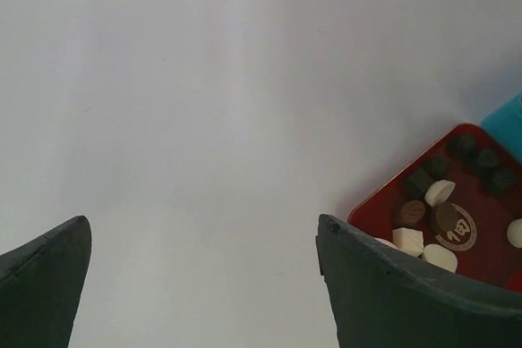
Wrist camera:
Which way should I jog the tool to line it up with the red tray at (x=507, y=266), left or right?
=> Right.
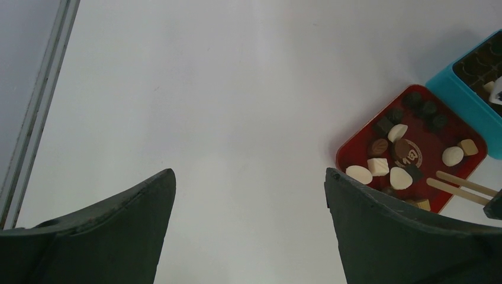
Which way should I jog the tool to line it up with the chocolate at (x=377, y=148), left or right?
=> Right.
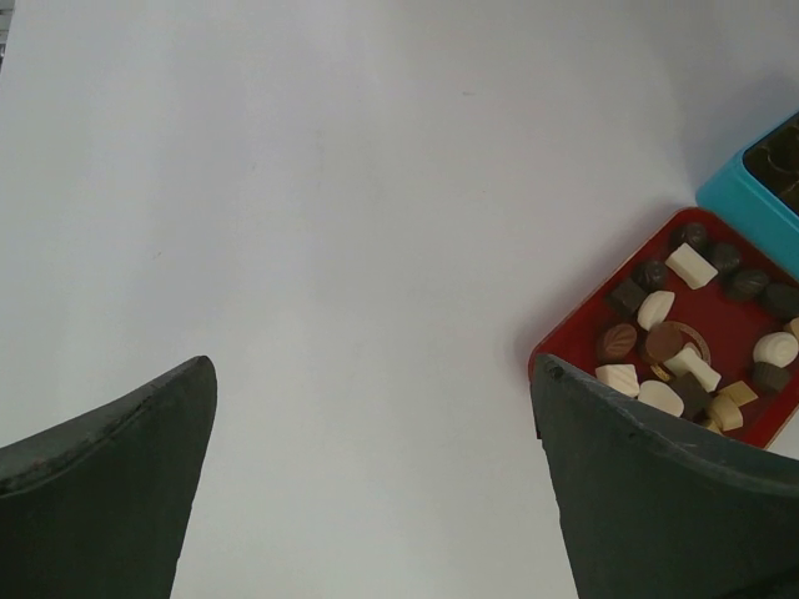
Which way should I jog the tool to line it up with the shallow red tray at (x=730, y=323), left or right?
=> Right.
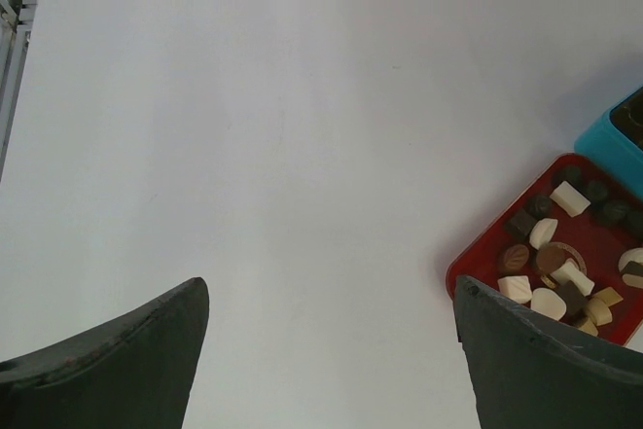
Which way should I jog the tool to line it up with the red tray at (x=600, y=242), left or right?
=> Right.
